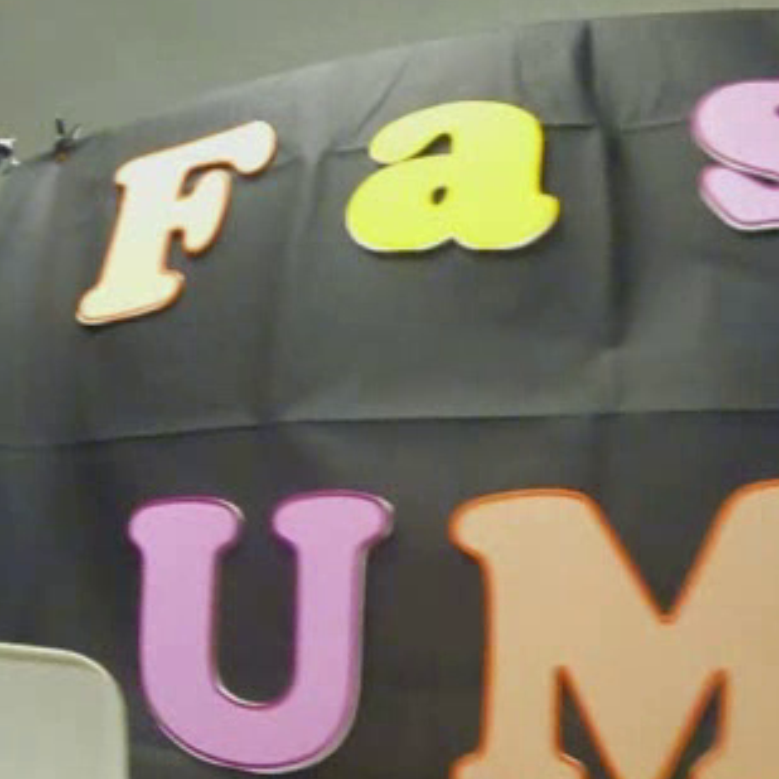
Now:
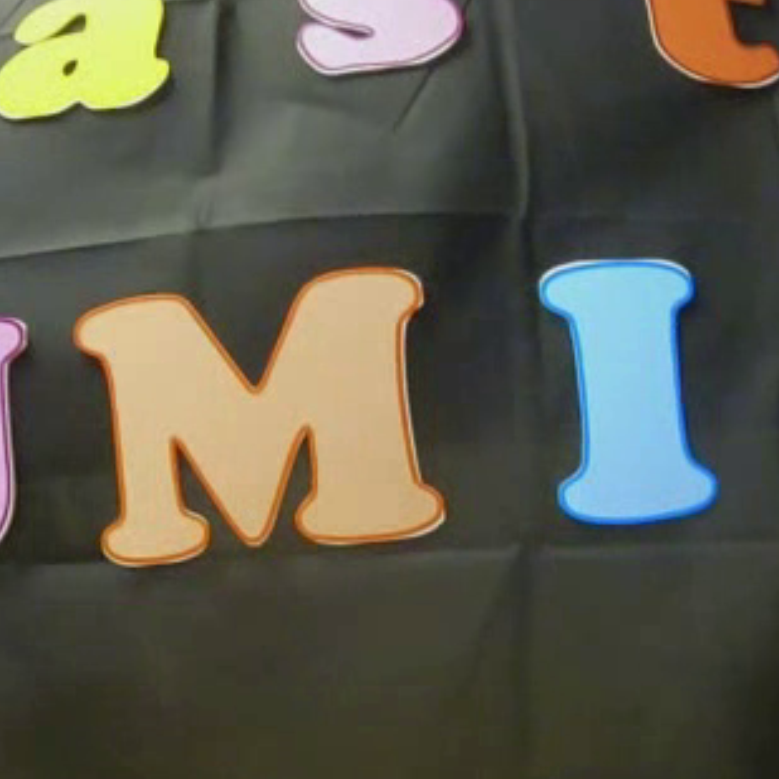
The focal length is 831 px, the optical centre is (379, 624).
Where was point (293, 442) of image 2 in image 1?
[704, 686]
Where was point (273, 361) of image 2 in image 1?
[690, 587]
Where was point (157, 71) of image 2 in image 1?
[543, 210]
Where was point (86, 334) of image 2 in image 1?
[465, 528]
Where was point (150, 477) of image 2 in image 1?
[524, 709]
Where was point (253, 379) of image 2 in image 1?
[664, 606]
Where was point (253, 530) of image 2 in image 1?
out of view
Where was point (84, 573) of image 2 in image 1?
out of view
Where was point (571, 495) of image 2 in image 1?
out of view
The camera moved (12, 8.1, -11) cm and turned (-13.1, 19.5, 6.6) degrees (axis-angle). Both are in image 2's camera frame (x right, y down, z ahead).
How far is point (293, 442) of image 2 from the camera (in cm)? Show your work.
Same point in image 1: (704, 686)
Lens distortion: too large to triangulate
Depth by eye ≈ 75.7 cm
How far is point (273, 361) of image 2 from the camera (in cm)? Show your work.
Same point in image 1: (690, 587)
Lens distortion: too large to triangulate
Depth by eye ≈ 74.9 cm
